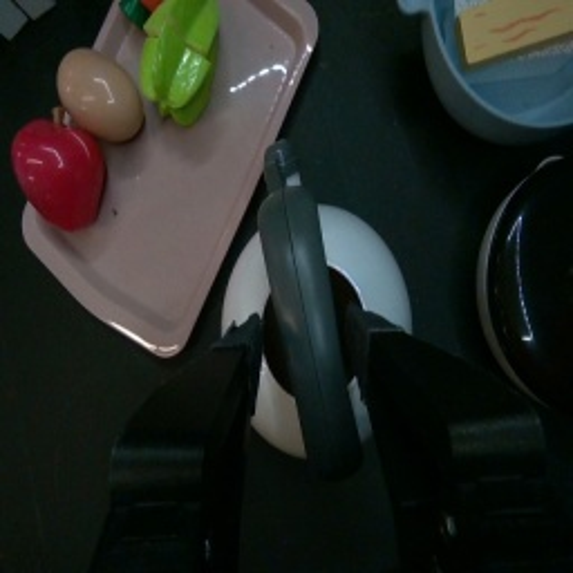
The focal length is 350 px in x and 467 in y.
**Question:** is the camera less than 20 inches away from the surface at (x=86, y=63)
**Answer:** Yes.

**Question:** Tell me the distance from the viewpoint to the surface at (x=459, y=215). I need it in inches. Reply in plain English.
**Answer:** I'd estimate 10.0 inches.

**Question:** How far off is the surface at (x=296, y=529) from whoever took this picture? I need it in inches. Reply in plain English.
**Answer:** Roughly 9.8 inches.

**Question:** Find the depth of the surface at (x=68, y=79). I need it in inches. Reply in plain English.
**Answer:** Depth: 10.1 inches.

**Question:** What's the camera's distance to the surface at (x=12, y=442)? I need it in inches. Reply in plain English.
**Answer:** About 11.0 inches.

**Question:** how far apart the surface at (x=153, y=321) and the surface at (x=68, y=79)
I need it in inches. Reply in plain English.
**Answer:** The distance is about 5.8 inches.

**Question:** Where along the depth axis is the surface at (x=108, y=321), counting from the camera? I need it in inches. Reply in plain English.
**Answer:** 10.6 inches from the camera.

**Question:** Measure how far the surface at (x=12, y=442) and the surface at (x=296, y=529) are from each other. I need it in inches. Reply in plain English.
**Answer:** They're about 9.1 inches apart.

